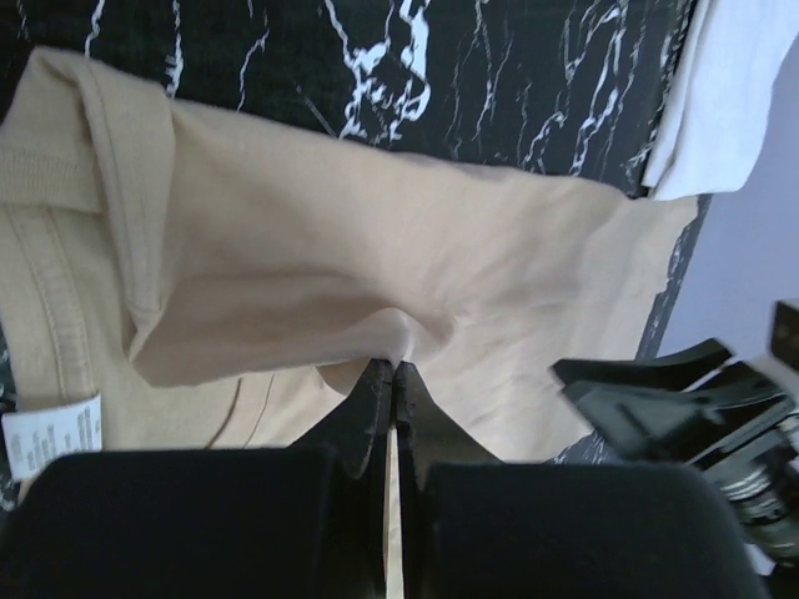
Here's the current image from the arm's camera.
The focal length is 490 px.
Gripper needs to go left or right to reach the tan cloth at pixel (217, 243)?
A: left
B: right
A
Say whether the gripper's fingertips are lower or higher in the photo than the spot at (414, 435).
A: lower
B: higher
B
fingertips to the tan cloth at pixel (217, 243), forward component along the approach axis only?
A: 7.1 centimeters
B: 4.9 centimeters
A
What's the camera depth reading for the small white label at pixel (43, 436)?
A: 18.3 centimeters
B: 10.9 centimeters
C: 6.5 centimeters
A
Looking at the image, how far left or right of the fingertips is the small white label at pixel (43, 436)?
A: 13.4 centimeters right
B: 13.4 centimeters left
B
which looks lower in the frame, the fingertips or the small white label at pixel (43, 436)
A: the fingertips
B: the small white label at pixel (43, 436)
B
